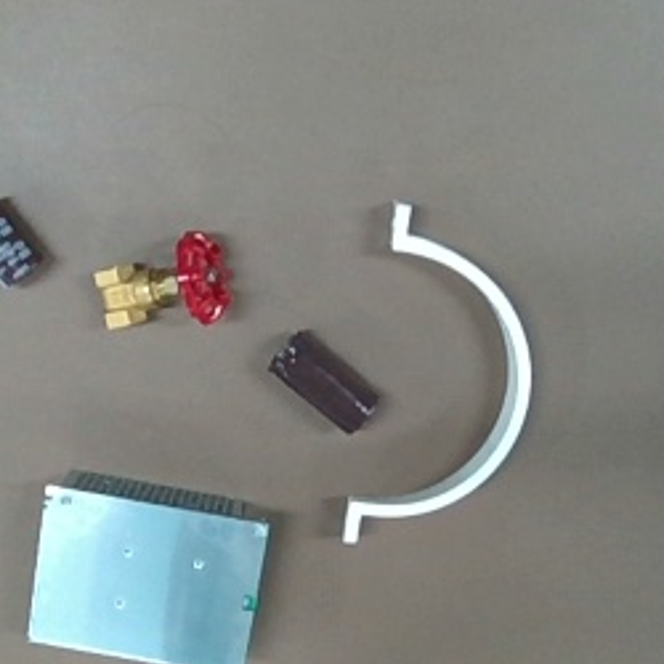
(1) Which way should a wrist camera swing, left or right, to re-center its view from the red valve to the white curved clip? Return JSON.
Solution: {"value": "right"}
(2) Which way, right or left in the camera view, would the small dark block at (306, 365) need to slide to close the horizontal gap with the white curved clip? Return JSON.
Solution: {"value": "right"}
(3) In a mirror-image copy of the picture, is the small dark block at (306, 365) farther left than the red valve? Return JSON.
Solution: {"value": "yes"}
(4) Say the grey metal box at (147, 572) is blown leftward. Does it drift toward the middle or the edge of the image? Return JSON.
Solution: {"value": "the edge"}
